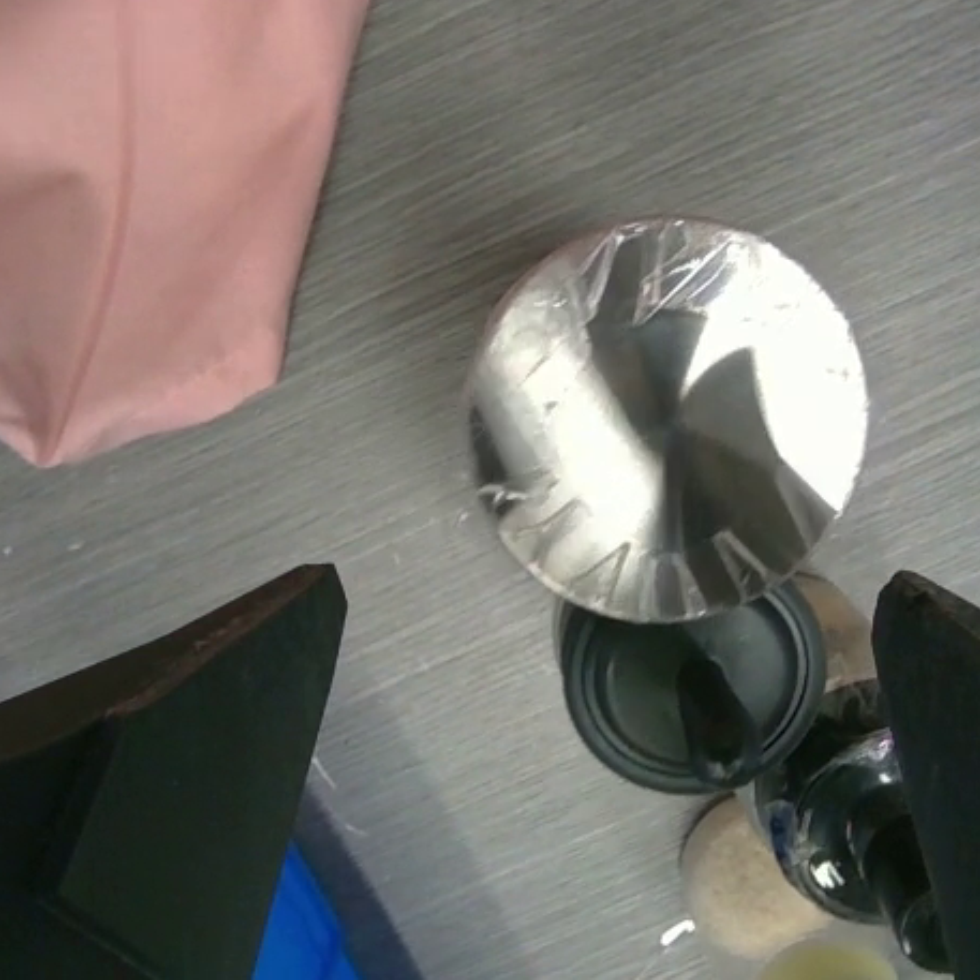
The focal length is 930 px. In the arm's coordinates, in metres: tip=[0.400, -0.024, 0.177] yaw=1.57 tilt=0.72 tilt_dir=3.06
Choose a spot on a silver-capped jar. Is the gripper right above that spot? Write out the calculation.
Silver-capped jar: pixel (665, 444)
Where the gripper would land: (595, 572)
Error right in the image ≈ 0.012 m
Error up in the image ≈ 0.022 m
Image right, in the arm's axes = (cos(yaw), sin(yaw)) = (cos(1.57), sin(1.57)) = (0.001, 1.000)
Image up, in the arm's axes = (-sin(yaw), cos(yaw)) = (-1.000, 0.001)
Move = error right × image right + error up × image up = 0.012 × (0.001, 1.000) + 0.022 × (-1.000, 0.001) = (-0.022, 0.012) m
Goal = tip + move = (0.400, -0.024) + (-0.022, 0.012) = (0.378, -0.012) m
Length of the move = √((-0.022)² + 0.012²) = 0.025 m
Lined up (within 0.02 m)? 0.025 ≥ 0.02, so no
